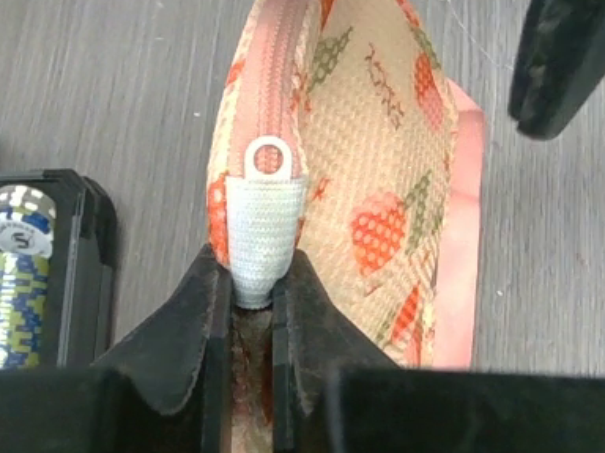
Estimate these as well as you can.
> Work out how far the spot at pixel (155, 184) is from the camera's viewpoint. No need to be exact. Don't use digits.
forty-one centimetres
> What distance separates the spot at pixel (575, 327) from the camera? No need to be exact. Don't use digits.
thirty-five centimetres
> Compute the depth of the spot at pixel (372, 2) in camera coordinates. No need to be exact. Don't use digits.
seventeen centimetres
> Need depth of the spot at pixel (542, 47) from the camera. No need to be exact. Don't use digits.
nine centimetres
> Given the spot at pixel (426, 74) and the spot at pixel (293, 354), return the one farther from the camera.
the spot at pixel (426, 74)
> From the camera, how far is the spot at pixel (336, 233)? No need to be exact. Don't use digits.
sixteen centimetres
